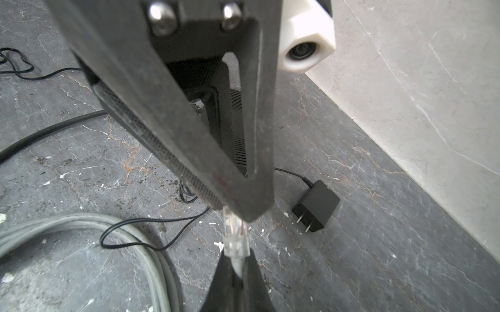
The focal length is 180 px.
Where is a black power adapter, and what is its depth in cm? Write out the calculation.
Position in the image: (316, 206)
Edge pixels: (302, 223), (331, 190)
Apparent size = sqrt((331 - 302)^2 + (223 - 190)^2) = 44 px
Physical size: about 5.4 cm
Distance = focal length * physical size / apparent size = 180 * 5.4 / 44 = 22.1 cm
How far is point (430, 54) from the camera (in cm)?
28.0
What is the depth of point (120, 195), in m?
0.19
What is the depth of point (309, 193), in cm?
21.8
